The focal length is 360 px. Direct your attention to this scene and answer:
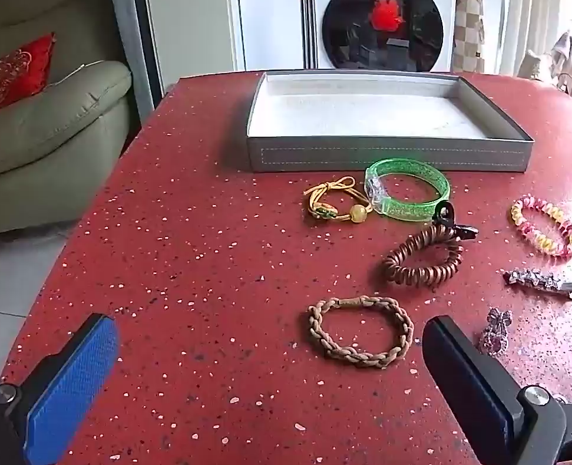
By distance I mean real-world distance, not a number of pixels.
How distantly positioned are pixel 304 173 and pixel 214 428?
0.233 metres

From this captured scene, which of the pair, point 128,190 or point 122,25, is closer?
point 128,190

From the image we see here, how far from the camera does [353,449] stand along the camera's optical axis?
0.495ft

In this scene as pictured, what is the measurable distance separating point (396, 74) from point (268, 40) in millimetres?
1012

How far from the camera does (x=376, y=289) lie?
226 millimetres

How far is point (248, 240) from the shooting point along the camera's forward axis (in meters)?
0.267

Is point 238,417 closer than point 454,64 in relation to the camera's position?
Yes

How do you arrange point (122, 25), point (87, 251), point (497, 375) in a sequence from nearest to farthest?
point (497, 375), point (87, 251), point (122, 25)

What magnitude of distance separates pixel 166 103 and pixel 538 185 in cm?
50.7

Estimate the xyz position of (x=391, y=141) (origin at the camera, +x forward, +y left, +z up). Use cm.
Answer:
(30.7, -9.4, 8.0)

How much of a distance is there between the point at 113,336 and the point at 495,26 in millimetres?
1879

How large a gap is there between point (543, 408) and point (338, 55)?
144.2 cm

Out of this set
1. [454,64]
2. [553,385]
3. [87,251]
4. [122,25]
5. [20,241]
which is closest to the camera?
[553,385]

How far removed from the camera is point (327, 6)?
3.815 ft

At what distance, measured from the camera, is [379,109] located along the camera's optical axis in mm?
433

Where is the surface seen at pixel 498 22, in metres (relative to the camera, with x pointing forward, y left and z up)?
(1.298, -1.031, 0.972)

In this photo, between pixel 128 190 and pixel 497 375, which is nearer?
pixel 497 375

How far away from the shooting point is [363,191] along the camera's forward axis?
1.005ft

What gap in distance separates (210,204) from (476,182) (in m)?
0.247

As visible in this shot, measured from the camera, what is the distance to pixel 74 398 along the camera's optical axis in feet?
0.252

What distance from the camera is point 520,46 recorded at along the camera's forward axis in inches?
41.97

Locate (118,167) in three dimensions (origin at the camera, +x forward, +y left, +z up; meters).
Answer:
(0.365, 0.184, 0.070)

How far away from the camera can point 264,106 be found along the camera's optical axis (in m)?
0.441
